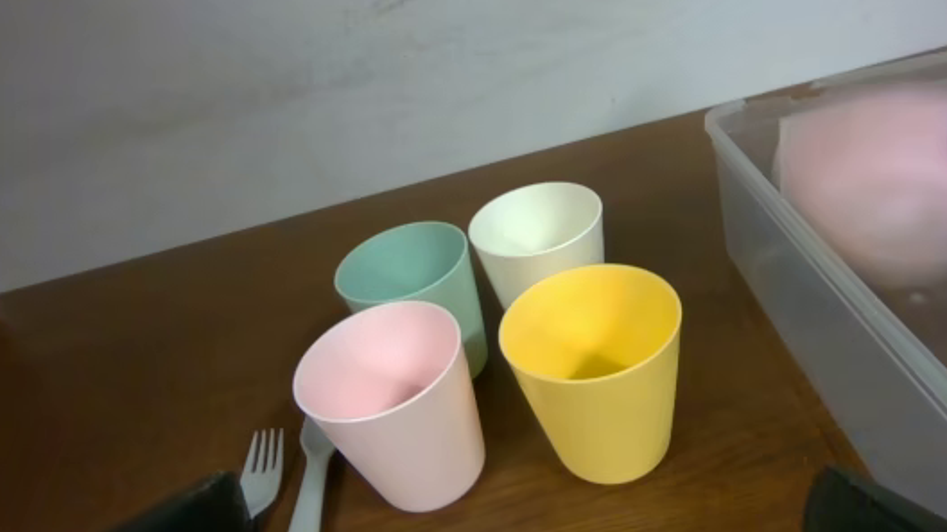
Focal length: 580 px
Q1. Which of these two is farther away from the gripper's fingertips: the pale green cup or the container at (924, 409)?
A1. The pale green cup.

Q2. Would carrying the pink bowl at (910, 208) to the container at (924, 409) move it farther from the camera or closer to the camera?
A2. Closer.

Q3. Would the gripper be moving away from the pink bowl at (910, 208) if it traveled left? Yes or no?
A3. Yes.

